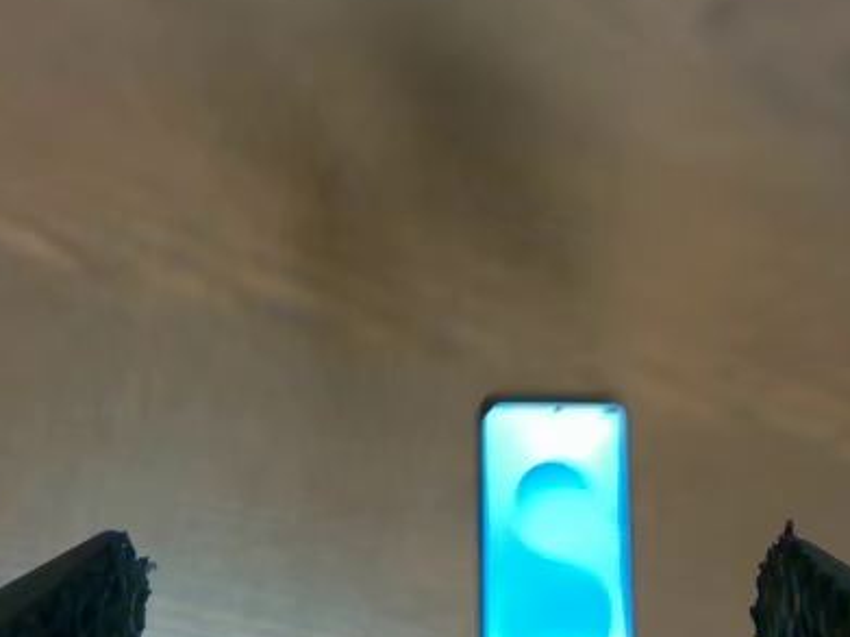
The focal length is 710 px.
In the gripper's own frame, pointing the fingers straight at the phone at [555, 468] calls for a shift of 2 inches to the right and 6 inches down.
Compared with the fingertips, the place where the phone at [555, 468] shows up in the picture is higher.
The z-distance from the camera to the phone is 14 inches.
